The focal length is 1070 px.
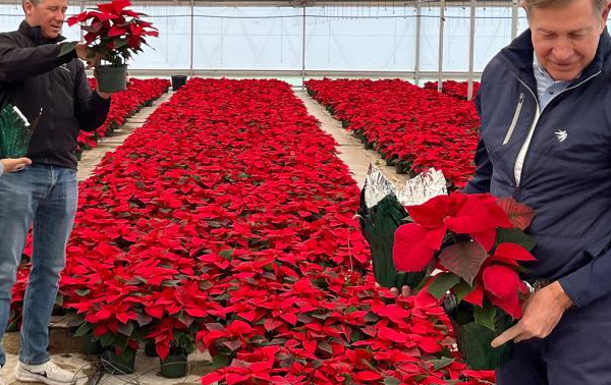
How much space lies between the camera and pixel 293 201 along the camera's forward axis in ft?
23.8

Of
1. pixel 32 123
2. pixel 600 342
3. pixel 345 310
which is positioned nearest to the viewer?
pixel 600 342

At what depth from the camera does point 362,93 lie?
66.1ft

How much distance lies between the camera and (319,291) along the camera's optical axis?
5.00m

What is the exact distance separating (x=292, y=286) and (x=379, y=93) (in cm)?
1504

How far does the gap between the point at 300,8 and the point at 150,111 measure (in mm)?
13123

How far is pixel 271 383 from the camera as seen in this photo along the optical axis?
3.64 meters

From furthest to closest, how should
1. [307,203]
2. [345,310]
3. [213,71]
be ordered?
1. [213,71]
2. [307,203]
3. [345,310]

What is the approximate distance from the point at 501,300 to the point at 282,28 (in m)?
31.4

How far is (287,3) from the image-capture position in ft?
107

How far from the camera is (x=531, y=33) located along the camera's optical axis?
2.22m

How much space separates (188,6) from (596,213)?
31.4 meters

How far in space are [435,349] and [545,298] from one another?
2.27 metres

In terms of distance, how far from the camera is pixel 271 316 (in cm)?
463

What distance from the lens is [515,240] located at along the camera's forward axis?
2.12 m

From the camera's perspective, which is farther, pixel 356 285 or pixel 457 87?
pixel 457 87

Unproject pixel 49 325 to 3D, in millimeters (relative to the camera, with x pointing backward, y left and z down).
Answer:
(-4947, 1209, 631)

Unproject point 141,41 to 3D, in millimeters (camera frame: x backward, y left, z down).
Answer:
(-4459, 695, -641)

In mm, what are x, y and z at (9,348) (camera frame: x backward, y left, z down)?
(-5038, 1428, 759)

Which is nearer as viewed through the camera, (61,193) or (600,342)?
(600,342)

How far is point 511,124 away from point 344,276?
3.19 m

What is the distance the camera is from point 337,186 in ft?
26.9

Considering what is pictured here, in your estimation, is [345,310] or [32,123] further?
[345,310]
